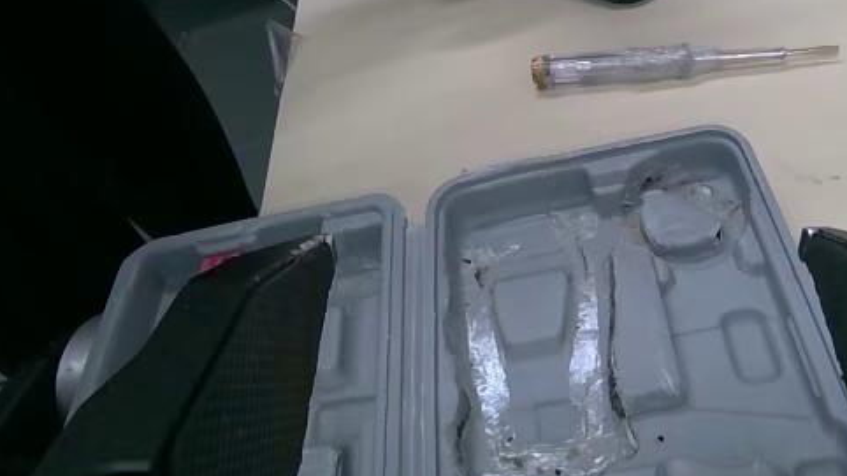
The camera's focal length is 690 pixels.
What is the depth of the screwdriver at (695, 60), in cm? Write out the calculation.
True size ≈ 13.0 cm
Edges: (533, 73), (838, 49)
Apparent size = √((838 − 533)² + (73 − 49)²) = 306 px
Distance = focal length × true size / apparent size = 690 × 13.0 / 306 = 29.3 cm
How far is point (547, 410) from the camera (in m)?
0.210
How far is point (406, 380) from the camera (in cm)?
21.8
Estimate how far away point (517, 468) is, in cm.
20.0
